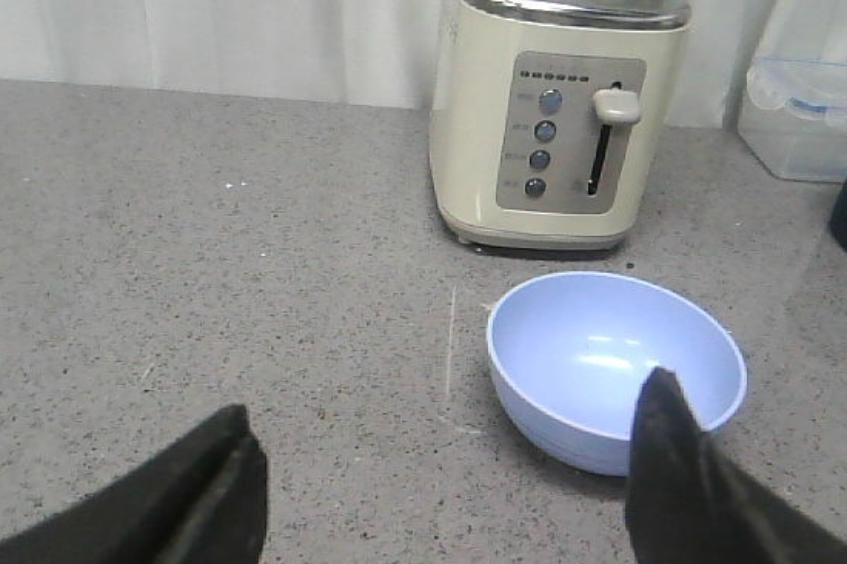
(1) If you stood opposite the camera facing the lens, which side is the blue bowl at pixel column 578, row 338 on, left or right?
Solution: Left
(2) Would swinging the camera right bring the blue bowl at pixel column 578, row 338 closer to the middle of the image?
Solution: Yes
